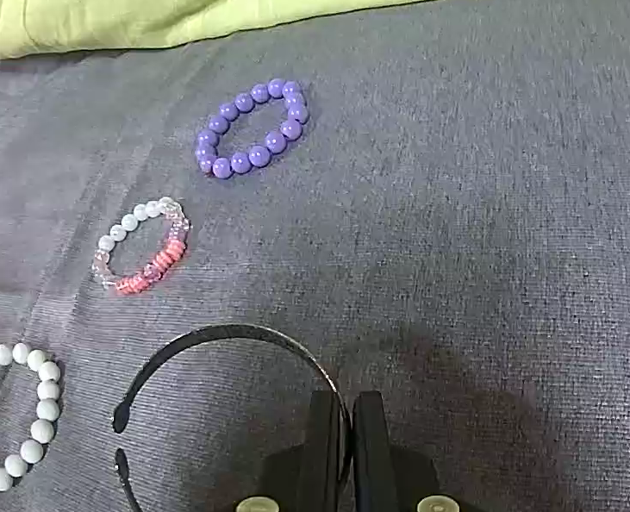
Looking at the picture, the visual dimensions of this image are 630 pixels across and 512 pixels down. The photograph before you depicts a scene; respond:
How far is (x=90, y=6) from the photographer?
0.339 metres

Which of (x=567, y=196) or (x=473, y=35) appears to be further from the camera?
(x=473, y=35)

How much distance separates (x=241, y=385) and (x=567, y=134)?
0.146m

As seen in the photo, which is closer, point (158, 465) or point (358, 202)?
point (158, 465)

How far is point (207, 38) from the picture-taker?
349 mm

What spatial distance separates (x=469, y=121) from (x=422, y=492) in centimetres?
15.8

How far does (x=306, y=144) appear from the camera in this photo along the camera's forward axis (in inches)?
9.02

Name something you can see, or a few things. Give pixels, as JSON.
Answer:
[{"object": "thin black bangle", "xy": [191, 375]}, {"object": "thin dark bangle", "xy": [235, 333]}]

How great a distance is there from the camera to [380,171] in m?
0.201

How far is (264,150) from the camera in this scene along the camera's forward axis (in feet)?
0.754

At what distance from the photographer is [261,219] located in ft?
0.689

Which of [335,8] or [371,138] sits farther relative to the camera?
[335,8]

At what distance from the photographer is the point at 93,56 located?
1.346ft

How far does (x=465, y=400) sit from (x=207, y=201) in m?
0.145

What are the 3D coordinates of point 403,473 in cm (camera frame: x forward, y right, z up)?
(8.5, 1.5, -3.7)

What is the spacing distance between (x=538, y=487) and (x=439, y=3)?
0.833 ft

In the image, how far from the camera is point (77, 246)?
25.5 centimetres

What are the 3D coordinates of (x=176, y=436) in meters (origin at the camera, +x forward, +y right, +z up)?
(0.163, -0.046, -0.059)
